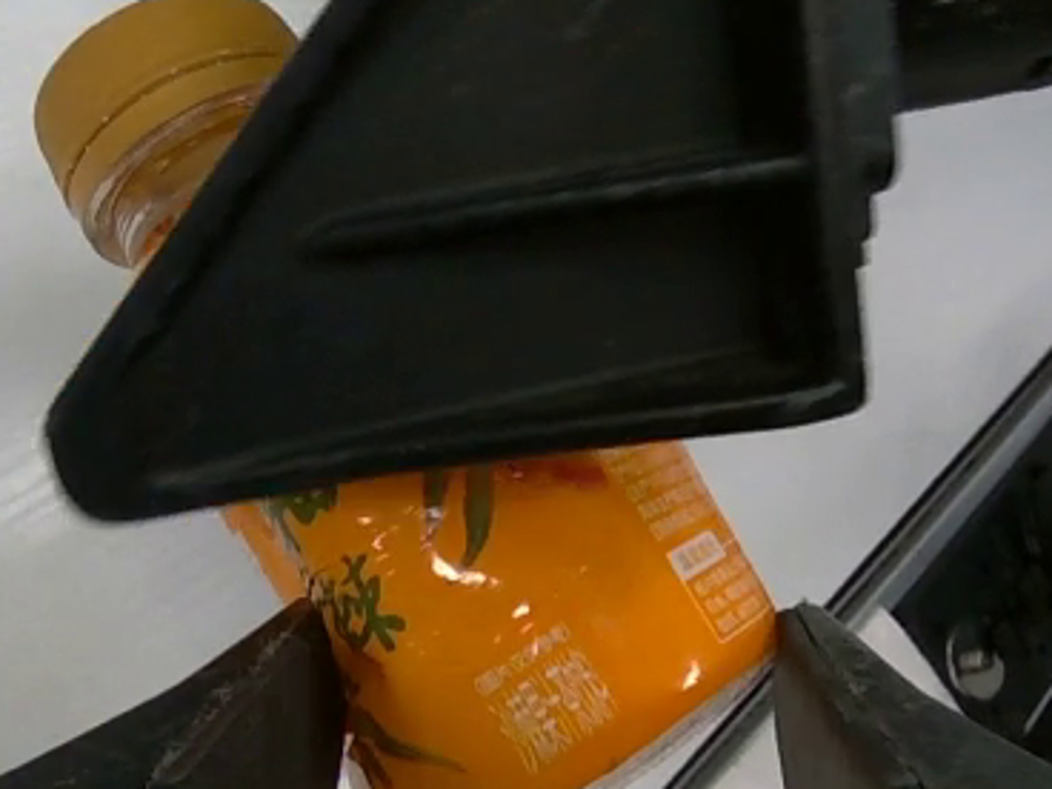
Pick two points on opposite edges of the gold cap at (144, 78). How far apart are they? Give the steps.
Physical size ~ 3.5 cm
Endpoints: (44, 149), (254, 1)
Size in pixels = sqrt((254 - 44)**2 + (149 - 1)**2) = 257 px
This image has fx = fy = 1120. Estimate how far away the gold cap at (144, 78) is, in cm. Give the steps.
Depth = focal length * physical size / size in pixels = 1120 * 3.5 / 257 = 15.3 cm
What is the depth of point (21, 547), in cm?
27.5
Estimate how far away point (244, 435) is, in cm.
11.0
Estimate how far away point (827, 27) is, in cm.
10.0
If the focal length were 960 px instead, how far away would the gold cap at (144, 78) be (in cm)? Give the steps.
Depth = focal length * physical size / size in pixels = 960 * 3.5 / 257 = 13.1 cm
